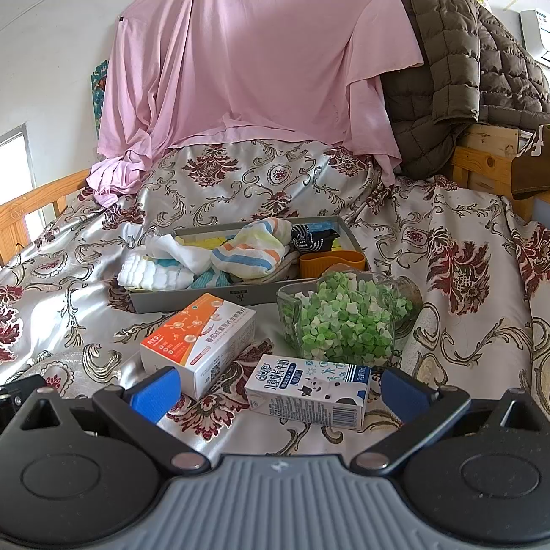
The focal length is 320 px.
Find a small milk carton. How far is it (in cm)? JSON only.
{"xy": [311, 391], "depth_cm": 27.2}
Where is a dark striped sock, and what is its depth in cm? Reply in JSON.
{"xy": [311, 239], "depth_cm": 45.6}
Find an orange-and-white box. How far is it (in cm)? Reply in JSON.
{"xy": [197, 339], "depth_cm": 32.9}
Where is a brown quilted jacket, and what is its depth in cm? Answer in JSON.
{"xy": [459, 76], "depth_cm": 52.5}
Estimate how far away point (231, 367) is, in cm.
34.2
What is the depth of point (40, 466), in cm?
4.2
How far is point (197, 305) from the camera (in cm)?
38.2
